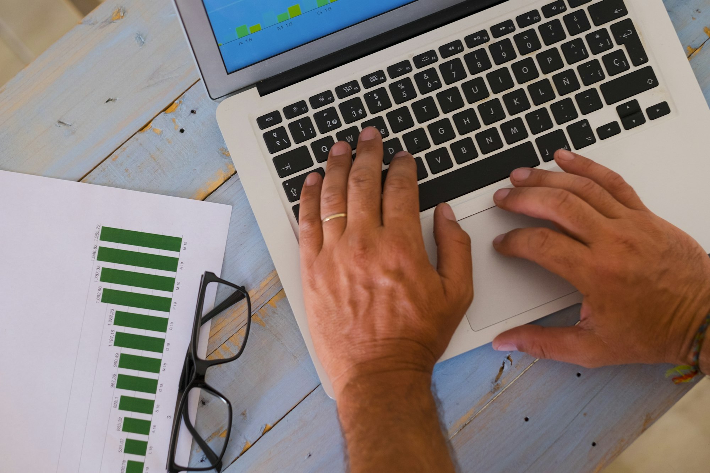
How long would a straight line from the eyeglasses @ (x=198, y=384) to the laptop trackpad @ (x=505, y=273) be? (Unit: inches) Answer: The actual distance between the eyeglasses @ (x=198, y=384) and the laptop trackpad @ (x=505, y=273) is close to 9.3 inches.
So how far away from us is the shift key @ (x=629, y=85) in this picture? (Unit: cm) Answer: The distance between the lens and the shift key @ (x=629, y=85) is 44.4 centimetres.
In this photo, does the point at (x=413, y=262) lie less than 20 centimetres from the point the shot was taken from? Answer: No
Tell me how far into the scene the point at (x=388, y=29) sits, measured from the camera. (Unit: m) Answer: The point at (x=388, y=29) lies at roughly 0.453 metres from the camera.
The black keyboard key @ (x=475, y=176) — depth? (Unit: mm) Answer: The range from the camera to the black keyboard key @ (x=475, y=176) is 441 millimetres.
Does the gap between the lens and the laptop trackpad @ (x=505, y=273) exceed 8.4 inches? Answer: Yes
